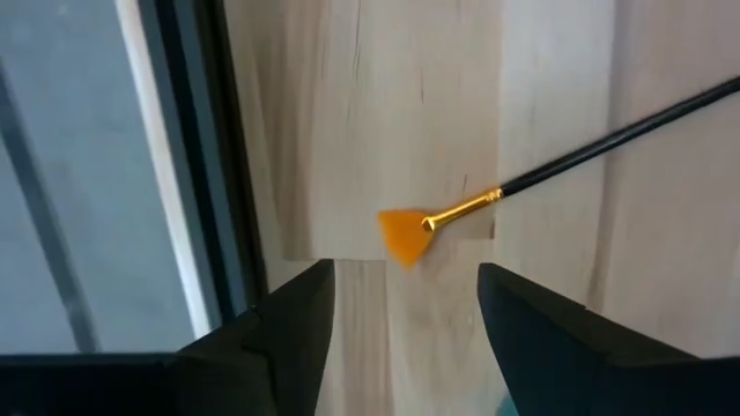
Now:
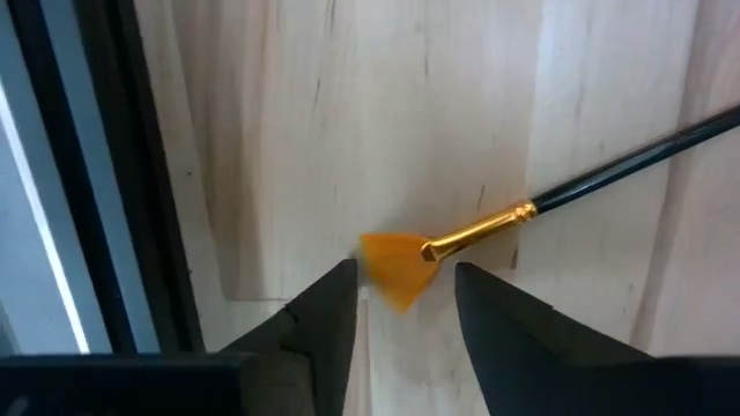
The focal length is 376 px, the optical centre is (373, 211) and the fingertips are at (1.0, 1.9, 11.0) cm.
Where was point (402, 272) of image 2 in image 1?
[407, 239]
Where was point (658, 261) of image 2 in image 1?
[604, 234]
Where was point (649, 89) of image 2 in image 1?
[584, 104]
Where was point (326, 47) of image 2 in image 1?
[354, 86]
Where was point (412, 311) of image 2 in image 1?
[416, 268]
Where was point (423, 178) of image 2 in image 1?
[422, 171]
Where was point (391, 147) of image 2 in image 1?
[399, 149]
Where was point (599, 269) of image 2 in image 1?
[558, 240]
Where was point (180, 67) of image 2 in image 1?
[259, 99]
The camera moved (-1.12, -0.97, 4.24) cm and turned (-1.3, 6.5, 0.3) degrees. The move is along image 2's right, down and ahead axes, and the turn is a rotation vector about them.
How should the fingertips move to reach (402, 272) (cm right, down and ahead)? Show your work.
Same point in image 1: (407, 239)
Lens distortion: small
With the camera's turn undone = (407, 239) rotated by (1.3, -6.5, -0.3) degrees = (364, 230)
Parallax in y = 230 - 272 = -42 px
Pixels from centre = 230 - 211 = 19 px
Depth = (focal length * move down - pixels from centre * move ahead) / parallax = (376 * (-0.97) - 19 * 4.24) / (-42) = (-364.72 - 80.56) / (-42) = -445.28 / (-42) = 10.6 cm
Right of the camera = (x - centre x) * depth / focal length = (402 - 373) * 10.6 / 376 = 0.8 cm
Down from the camera = (y - centre y) * depth / focal length = (272 - 211) * 10.6 / 376 = 1.7 cm
From the fingertips = (right, down, depth) - fingertips = (0.8, 1.7, 10.6) - (1.0, 1.9, 11.0) = (-0.2, -0.2, -0.4) cm
Between the fingers? yes
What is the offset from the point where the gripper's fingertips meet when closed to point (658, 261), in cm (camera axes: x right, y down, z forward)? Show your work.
Same point in image 1: (604, 234)
Lens distortion: small
With the camera's turn undone = (604, 234) rotated by (1.3, -6.5, -0.3) degrees = (549, 223)
Parallax in x = 549 - 658 = -109 px
Pixels from centre = 549 - 373 = 176 px
Depth = (focal length * move right - pixels from centre * move ahead) / parallax = (376 * (-1.12) - 176 * 4.24) / (-109) = (-421.12 - 746.24) / (-109) = -1167.36 / (-109) = 10.7 cm
Right of the camera = (x - centre x) * depth / focal length = (658 - 373) * 10.7 / 376 = 8.1 cm
Down from the camera = (y - centre y) * depth / focal length = (261 - 211) * 10.7 / 376 = 1.4 cm
From the fingertips = (right, down, depth) - fingertips = (8.1, 1.4, 10.7) - (1.0, 1.9, 11.0) = (7.1, -0.5, -0.3) cm
Between the fingers? no
